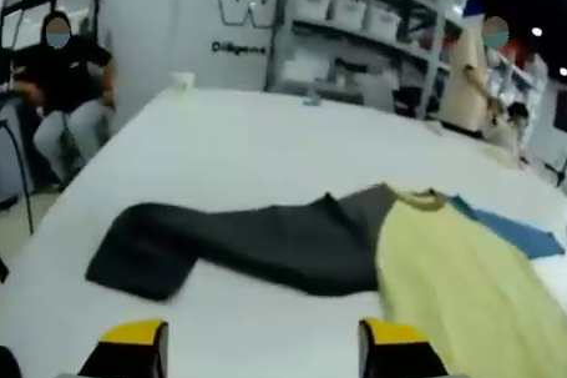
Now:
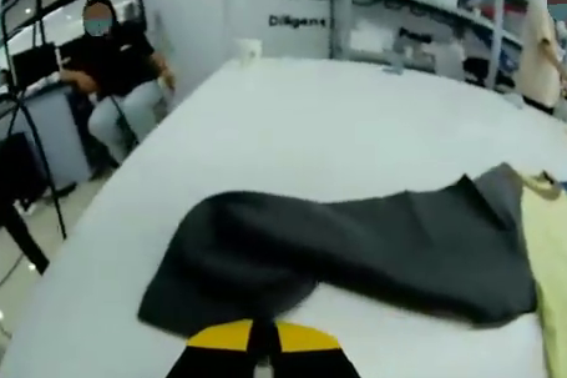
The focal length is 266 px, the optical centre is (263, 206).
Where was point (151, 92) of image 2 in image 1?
[94, 111]
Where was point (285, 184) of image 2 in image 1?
[189, 199]
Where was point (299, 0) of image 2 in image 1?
[244, 28]
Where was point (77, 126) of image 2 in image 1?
[23, 139]
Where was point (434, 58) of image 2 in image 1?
[364, 87]
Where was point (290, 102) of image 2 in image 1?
[208, 134]
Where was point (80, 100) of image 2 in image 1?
[28, 112]
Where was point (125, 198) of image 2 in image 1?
[74, 207]
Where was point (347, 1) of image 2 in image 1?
[287, 32]
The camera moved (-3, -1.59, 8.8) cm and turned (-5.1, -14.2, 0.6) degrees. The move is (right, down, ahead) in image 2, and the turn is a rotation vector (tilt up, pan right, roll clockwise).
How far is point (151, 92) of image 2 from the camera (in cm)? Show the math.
In image 1: (94, 111)
Lens distortion: too large to triangulate
Depth ≈ 138.9 cm
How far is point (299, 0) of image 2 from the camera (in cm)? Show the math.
In image 1: (244, 28)
Lens distortion: too large to triangulate
Depth ≈ 190.4 cm
